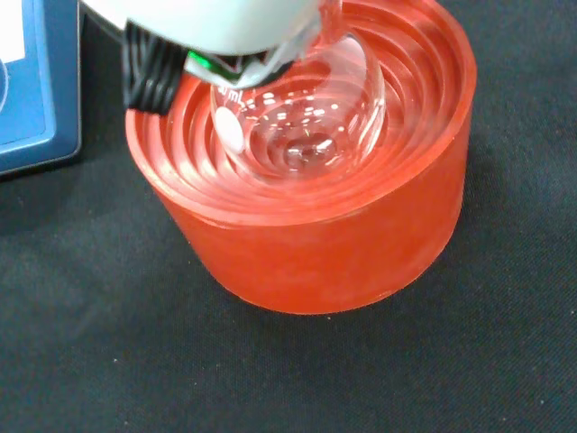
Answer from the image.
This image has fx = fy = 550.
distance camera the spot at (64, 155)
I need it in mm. 206 mm.
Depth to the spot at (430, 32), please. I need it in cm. 15.3 cm.
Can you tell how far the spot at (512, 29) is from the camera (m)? 0.214 m.
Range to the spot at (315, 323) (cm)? 16.1 cm.
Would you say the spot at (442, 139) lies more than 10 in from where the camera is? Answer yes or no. No.
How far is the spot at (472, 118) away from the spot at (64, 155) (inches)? 5.8 in.
